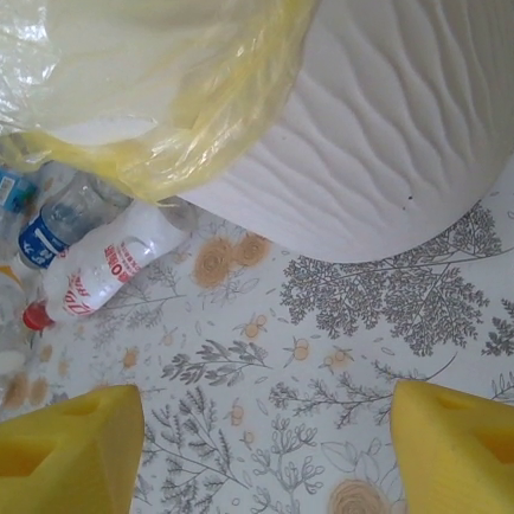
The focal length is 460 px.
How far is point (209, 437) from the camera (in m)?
0.345
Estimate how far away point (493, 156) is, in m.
0.269
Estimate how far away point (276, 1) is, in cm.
12.4
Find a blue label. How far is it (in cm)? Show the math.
Position in the image: (40, 246)
Edges: (26, 227), (55, 255)
Size in the image = √((55 - 26)² + (255 - 227)²) = 40 px
Physical size ≈ 4.3 cm
Distance = focal length · physical size / size in the image = 460 · 4.3 / 40 = 49.5 cm
